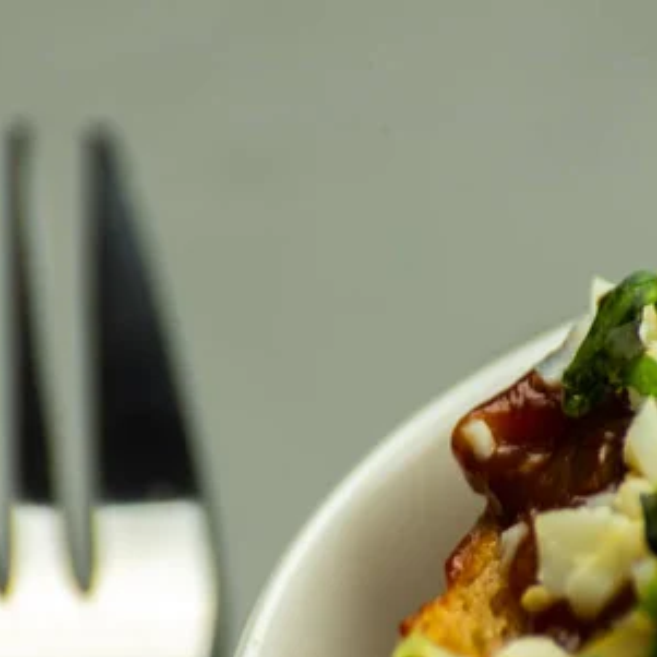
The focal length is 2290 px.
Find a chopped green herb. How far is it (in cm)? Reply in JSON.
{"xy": [610, 345], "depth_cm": 18.1}
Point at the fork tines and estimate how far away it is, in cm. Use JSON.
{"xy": [22, 295], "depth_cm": 24.3}
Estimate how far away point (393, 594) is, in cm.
20.0
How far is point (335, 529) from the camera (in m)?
0.200
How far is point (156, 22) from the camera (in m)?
0.322
